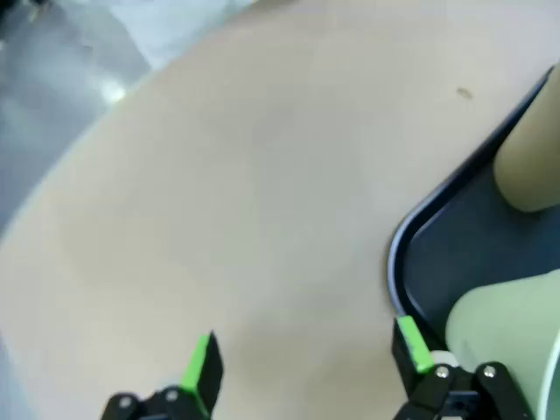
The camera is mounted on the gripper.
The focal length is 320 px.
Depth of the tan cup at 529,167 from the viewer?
16.8 cm.
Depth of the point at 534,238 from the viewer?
20.3 cm.
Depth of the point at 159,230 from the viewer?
26.8 cm.
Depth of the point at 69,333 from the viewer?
26.8 cm.
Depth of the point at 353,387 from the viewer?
21.5 cm.
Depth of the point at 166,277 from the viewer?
25.8 cm.
